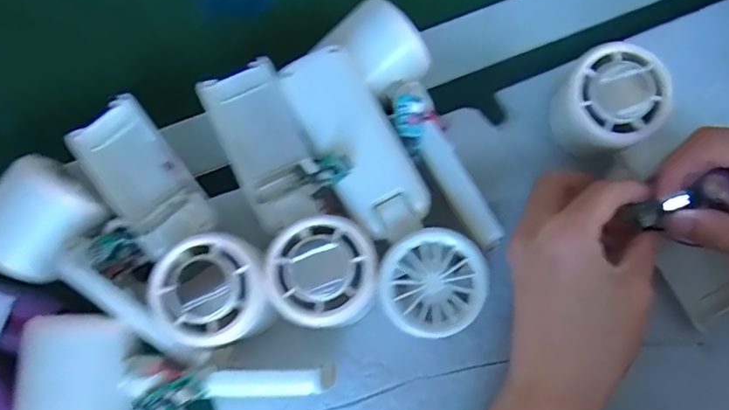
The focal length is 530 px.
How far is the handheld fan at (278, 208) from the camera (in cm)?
29.2
